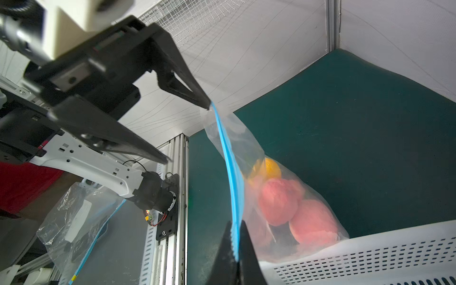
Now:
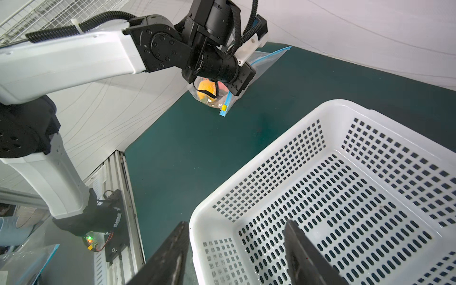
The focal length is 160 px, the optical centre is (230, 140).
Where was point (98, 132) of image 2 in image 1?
[172, 115]
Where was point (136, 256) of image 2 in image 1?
[180, 248]
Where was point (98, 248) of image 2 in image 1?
[152, 222]
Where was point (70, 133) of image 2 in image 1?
[152, 111]
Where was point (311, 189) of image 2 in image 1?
out of view
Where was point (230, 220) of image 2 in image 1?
[283, 279]
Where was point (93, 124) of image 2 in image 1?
[171, 107]
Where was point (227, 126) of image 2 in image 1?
[300, 157]
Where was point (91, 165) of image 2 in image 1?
[160, 140]
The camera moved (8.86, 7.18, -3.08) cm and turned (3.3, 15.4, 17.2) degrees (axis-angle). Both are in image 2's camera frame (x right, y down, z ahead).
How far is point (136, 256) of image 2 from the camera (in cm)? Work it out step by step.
Match in image 1: (180, 248)
Lens distortion: small, but non-square pixels can throw off triangulation
Depth: about 40.8 cm
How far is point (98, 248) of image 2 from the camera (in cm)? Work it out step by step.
Match in image 1: (152, 222)
Lens distortion: small, but non-square pixels can throw off triangulation
Depth: about 46.8 cm
